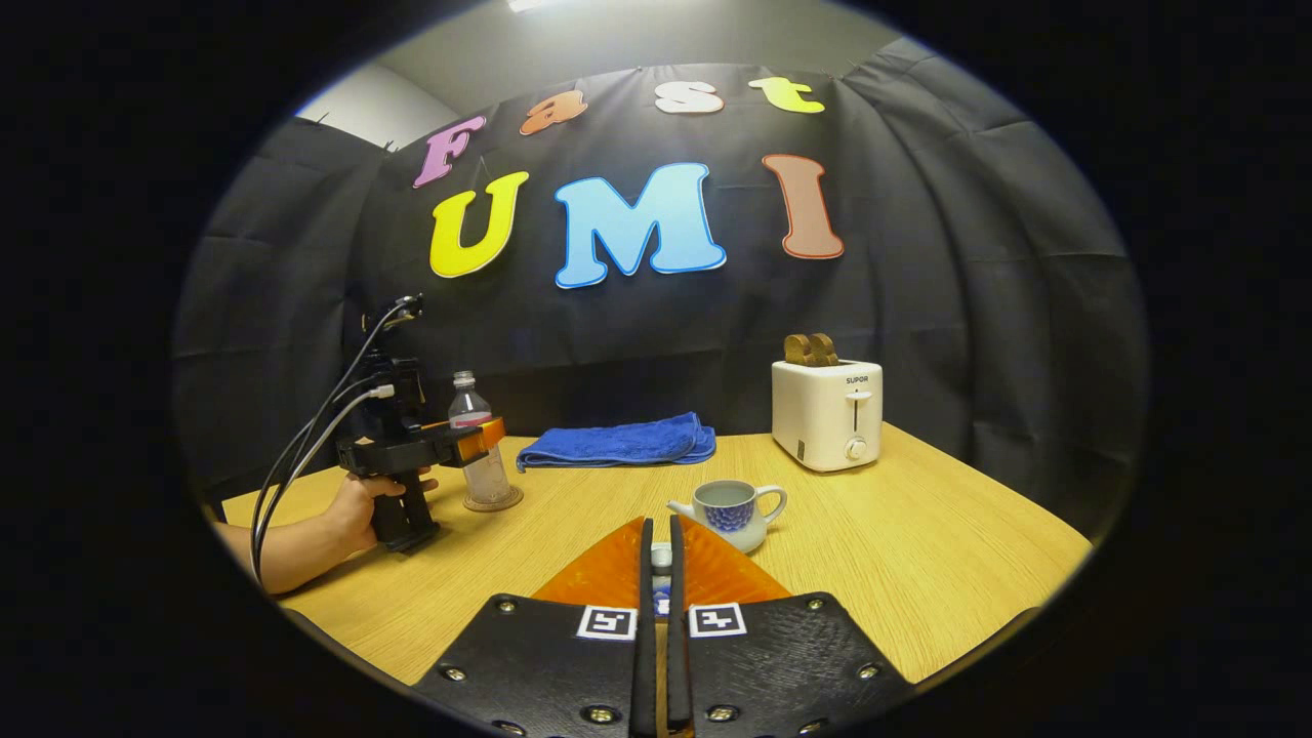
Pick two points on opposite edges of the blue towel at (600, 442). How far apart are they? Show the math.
Real span ~ 34.2 cm
Opposite edges: (528, 446), (713, 436)
Span in pixels = sqrt((713 - 528)**2 + (446 - 436)**2) = 185 px
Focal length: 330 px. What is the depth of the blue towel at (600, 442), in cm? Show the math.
Depth = focal length * real span / span in pixels = 330 * 34.2 / 185 = 61.0 cm
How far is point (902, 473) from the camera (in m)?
0.34
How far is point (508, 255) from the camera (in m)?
0.64
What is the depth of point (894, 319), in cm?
56.3
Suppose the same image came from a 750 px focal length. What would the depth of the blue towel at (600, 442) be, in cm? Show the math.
Depth = focal length * real span / span in pixels = 750 * 34.2 / 185 = 138.6 cm
